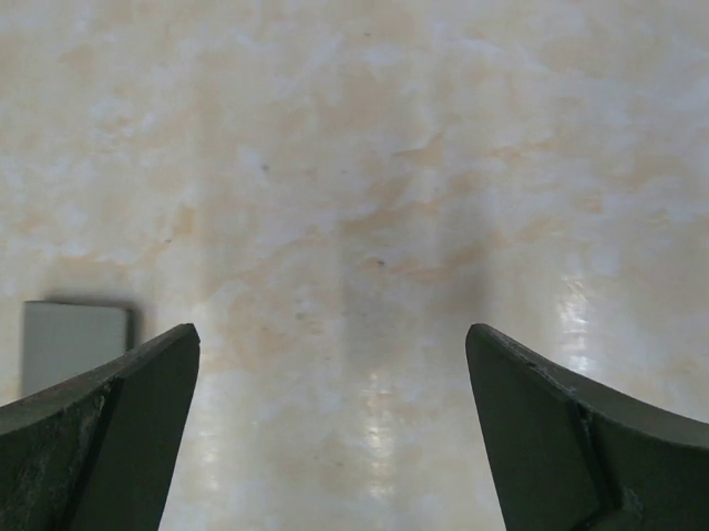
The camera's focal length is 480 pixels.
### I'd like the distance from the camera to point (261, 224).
10.4 inches.

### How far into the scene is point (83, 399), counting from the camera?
3.3 inches.

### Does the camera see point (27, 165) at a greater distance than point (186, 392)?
Yes.

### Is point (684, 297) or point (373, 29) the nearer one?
Point (684, 297).

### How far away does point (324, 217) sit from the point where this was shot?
10.1 inches.

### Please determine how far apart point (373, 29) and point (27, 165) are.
9.3 inches.

